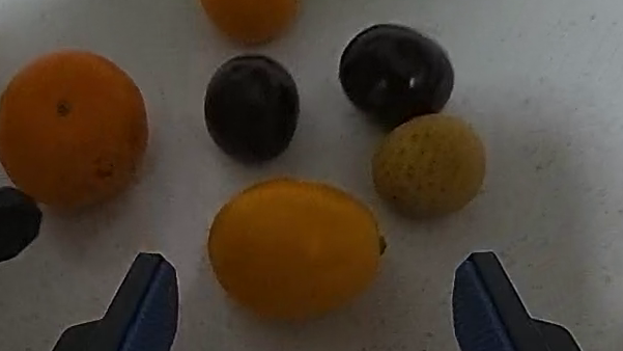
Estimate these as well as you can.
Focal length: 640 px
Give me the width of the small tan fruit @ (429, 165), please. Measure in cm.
2.7
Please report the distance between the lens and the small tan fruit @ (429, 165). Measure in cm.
14.6
